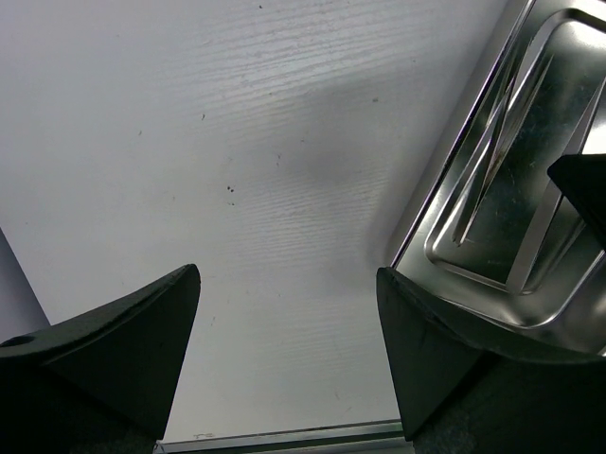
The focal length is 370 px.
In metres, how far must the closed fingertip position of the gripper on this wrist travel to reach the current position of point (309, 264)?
0.13

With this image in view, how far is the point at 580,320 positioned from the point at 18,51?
42.6 cm

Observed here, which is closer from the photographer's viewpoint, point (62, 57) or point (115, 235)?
point (62, 57)

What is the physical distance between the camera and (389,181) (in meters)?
0.25

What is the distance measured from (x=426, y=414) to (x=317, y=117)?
0.19 meters

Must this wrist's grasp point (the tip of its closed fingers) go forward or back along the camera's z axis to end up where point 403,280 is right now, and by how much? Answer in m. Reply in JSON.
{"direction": "back", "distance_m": 0.026}

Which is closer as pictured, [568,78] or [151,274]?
[568,78]

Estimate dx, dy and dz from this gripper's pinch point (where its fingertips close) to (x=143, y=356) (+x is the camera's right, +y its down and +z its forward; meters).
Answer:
(-0.037, 0.016, -0.051)

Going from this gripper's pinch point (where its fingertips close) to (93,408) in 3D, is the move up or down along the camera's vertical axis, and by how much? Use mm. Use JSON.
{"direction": "down", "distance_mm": 19}

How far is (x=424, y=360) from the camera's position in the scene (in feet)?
0.30

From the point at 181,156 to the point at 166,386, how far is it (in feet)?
0.57

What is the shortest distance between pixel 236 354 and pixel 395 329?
8.47 inches

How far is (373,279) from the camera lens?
0.28 meters

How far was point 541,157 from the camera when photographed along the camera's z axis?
0.24 m

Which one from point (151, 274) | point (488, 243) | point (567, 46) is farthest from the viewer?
point (151, 274)

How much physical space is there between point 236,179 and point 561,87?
21.3 cm

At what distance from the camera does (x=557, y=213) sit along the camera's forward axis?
0.827 feet

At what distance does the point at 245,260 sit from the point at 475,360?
224 mm

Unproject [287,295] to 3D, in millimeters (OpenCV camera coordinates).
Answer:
(-10, 49, 286)

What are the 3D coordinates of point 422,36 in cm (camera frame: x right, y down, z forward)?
(7.2, -11.6, 21.9)

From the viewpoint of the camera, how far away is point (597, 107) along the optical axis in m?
0.23

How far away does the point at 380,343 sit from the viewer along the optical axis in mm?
297

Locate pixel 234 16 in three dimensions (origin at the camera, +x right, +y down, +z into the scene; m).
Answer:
(-0.040, -0.128, 0.221)

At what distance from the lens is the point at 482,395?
2.47 inches

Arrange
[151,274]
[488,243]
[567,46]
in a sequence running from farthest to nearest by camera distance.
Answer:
1. [151,274]
2. [488,243]
3. [567,46]

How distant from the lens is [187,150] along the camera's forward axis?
250 mm

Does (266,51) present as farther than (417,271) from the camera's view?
No
